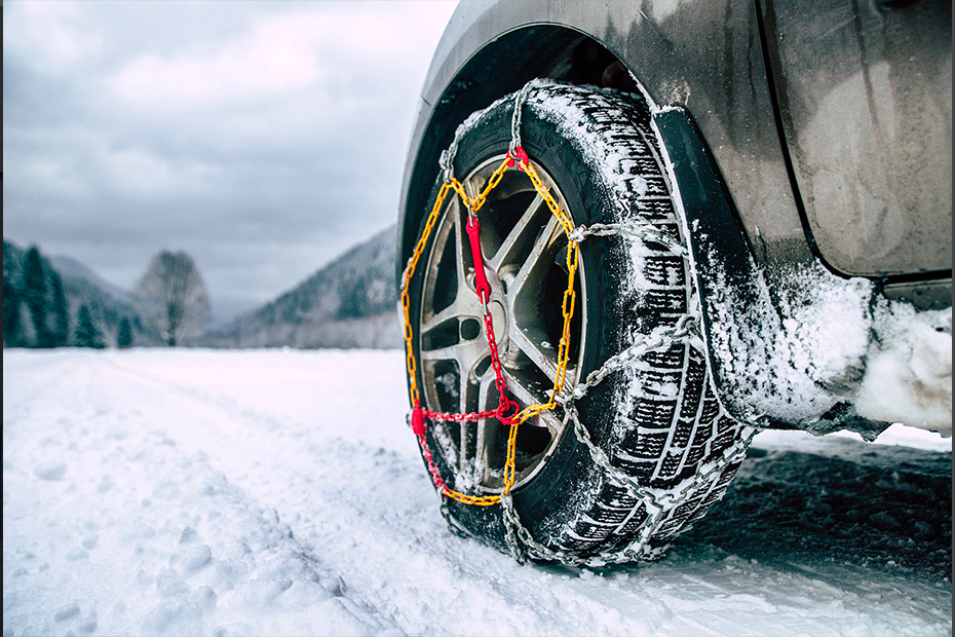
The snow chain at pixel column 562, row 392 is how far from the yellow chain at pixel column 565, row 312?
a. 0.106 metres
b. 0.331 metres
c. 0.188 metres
a.
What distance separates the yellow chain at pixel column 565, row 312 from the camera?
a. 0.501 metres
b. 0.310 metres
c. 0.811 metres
c.
